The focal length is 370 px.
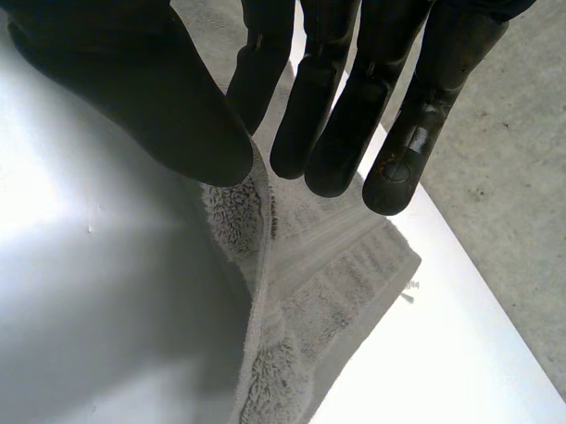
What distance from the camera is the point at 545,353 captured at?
60.1 centimetres

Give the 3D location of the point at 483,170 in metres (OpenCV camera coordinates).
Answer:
(0.344, -0.071, 0.630)

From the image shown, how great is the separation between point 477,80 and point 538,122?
0.392ft

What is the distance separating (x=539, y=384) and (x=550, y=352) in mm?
58

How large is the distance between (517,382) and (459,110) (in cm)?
44.3

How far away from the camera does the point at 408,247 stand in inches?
20.87

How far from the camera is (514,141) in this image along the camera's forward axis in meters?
0.598

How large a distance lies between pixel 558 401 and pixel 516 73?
52.3 centimetres

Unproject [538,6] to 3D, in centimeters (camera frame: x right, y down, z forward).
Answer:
(39.6, -31.8, 56.3)

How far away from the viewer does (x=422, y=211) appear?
634 mm

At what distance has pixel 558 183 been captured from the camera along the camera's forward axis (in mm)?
569

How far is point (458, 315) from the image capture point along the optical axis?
0.537 m

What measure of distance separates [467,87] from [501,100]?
2.37 inches

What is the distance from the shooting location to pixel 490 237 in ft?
2.077

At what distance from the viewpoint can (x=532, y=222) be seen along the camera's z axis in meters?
0.594

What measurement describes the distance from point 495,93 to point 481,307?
0.353 m

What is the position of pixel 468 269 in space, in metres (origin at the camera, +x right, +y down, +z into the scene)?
(0.314, 0.098, 0.624)

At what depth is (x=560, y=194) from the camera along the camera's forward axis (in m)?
0.568
